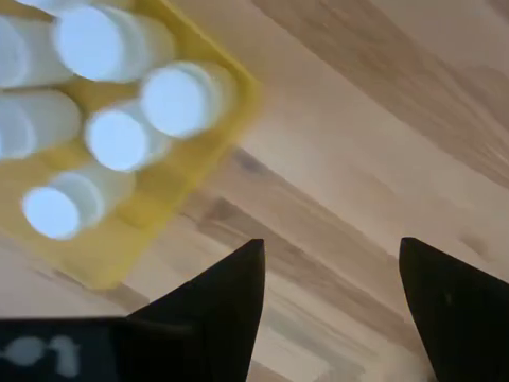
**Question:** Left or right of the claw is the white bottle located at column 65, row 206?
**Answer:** Left

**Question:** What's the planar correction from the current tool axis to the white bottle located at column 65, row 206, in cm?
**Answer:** Left 15.7cm, down 2.3cm

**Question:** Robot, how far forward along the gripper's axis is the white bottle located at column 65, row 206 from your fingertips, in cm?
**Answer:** 9.7cm

